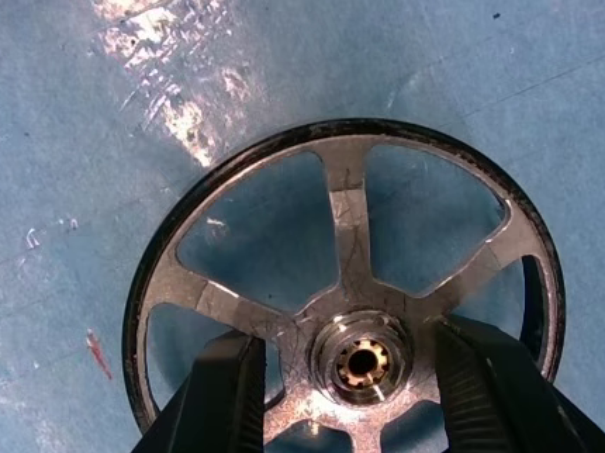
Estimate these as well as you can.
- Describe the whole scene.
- A grey metal wheel with several spokes and a black rim lies on a worn blue surface. Two dark gripper fingers reach in from the bottom edge on either side of its hub. The surface has shiny glare at the upper left and a small red mark at the left.
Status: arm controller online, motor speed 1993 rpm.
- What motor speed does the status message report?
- The reported motor speed is 1993 rpm.
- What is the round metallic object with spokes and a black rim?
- A spoked metal wheel
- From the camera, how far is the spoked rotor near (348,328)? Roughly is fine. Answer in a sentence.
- The depth is 10 centimetres.
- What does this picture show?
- A scratched, spoked metal wheel with a black rim on a blue surface, with two black gripper fingers near its hub.
